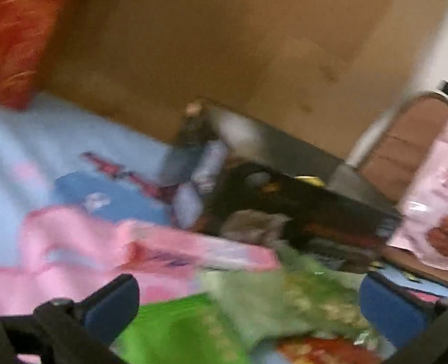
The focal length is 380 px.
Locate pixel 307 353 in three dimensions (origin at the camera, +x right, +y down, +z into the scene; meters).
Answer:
(0.052, 0.109, 0.223)

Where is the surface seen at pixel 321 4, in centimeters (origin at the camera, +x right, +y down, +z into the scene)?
(10.9, -20.5, 39.9)

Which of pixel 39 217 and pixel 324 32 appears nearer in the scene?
pixel 39 217

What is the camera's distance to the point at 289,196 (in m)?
0.264

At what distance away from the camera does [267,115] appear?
0.477m

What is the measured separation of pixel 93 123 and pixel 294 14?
9.85 inches

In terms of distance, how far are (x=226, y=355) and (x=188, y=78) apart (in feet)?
1.086

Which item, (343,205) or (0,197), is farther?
(343,205)

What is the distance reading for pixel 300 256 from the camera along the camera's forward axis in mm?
299

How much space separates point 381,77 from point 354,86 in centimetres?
3.8

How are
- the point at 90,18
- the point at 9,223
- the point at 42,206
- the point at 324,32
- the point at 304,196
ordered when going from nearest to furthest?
the point at 9,223, the point at 42,206, the point at 304,196, the point at 90,18, the point at 324,32

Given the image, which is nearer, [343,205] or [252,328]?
[252,328]

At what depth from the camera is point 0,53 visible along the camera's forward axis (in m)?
0.280

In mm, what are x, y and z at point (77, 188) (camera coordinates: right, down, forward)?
(-106, 4, 263)

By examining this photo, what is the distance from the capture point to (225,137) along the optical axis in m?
0.257

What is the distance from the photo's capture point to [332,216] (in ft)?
0.946

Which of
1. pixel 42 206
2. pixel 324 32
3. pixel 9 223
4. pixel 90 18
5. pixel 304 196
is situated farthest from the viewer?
pixel 324 32

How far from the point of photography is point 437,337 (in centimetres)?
7.2

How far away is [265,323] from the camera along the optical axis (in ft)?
0.690

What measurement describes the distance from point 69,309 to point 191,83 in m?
0.370

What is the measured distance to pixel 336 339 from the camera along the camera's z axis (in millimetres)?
238

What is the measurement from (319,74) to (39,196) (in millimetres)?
350

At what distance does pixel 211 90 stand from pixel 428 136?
0.318 meters
